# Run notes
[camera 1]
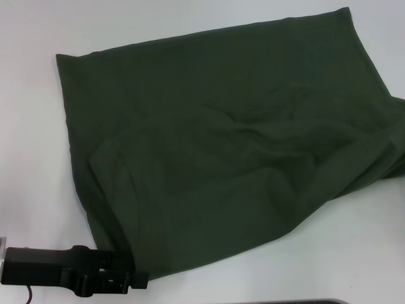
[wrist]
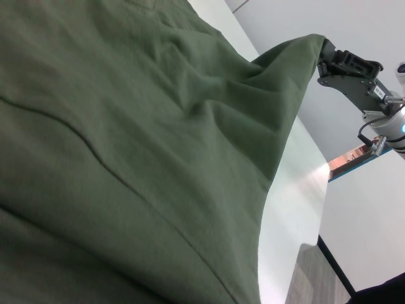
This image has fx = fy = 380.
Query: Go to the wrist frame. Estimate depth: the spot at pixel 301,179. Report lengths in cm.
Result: The camera is 59.1 centimetres from the spot at pixel 301,179.
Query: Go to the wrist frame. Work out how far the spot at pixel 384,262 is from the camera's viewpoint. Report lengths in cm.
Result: It's roughly 222.0 centimetres from the lens.
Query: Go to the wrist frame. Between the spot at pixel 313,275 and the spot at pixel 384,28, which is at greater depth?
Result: The spot at pixel 313,275 sits farther back.
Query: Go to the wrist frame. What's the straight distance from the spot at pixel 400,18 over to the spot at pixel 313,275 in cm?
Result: Close to 166.9 centimetres.
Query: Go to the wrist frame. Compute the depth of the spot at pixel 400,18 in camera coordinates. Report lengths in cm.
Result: I'd say 76.2 centimetres.
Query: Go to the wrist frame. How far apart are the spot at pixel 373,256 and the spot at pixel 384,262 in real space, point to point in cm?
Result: About 6.5 centimetres.
